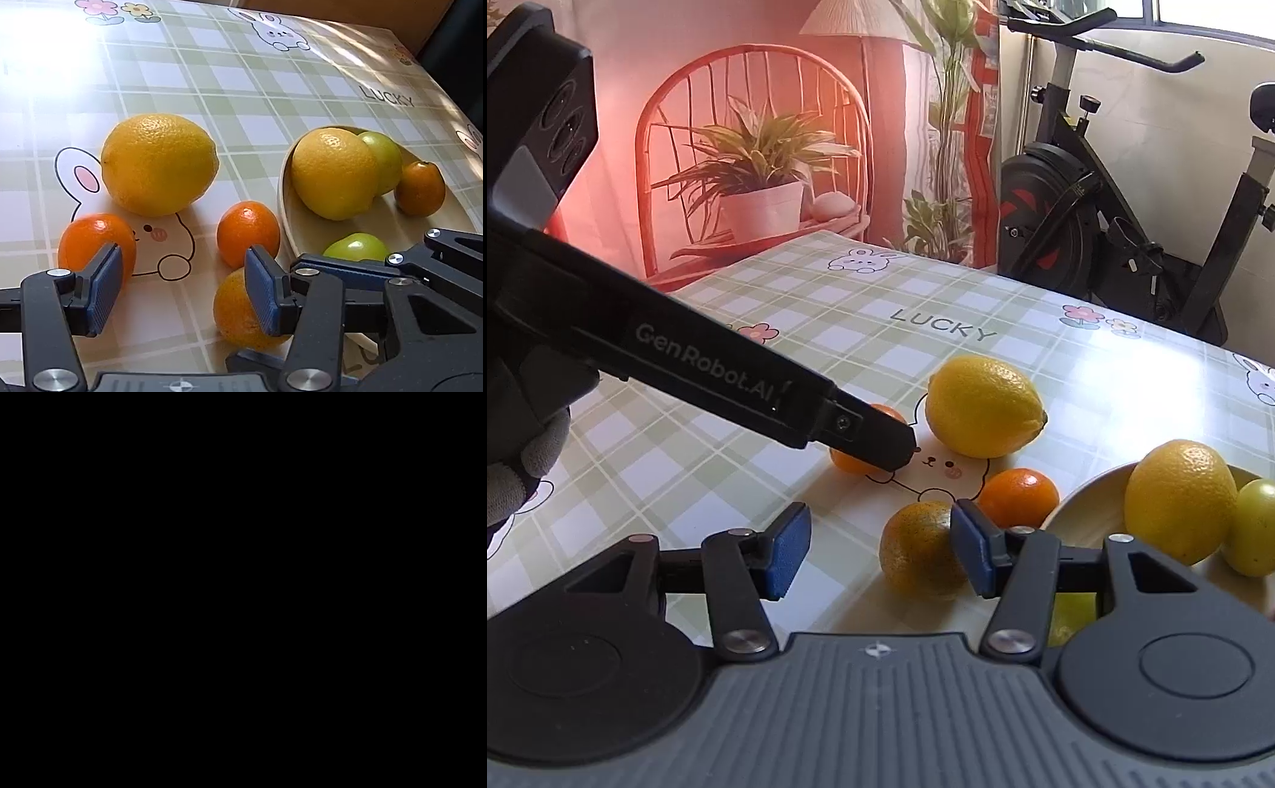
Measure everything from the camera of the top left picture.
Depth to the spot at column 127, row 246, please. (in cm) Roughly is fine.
The camera is 19 cm from the spot at column 127, row 246.
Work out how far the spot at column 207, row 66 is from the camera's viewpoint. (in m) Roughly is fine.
I'd estimate 0.35 m.
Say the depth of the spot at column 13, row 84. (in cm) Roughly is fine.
Maybe 25 cm.
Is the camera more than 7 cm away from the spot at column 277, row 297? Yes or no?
yes
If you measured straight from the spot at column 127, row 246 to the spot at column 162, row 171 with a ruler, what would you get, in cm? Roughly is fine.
Estimated: 4 cm.
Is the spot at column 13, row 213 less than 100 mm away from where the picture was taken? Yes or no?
no
